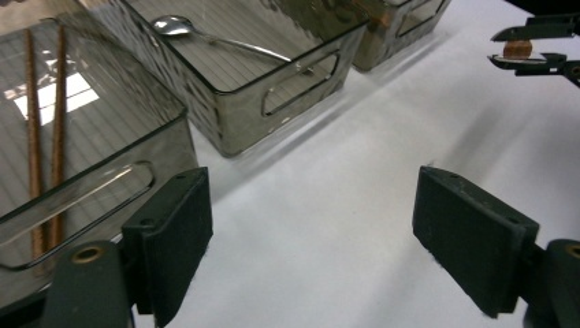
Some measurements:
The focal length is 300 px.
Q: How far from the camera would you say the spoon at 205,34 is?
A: 31.7cm
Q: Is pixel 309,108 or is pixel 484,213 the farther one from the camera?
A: Pixel 309,108
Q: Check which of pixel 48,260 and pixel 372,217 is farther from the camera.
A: Pixel 372,217
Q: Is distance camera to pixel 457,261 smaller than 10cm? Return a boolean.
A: True
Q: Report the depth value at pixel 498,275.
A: 6.8cm
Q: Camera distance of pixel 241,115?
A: 20.9cm
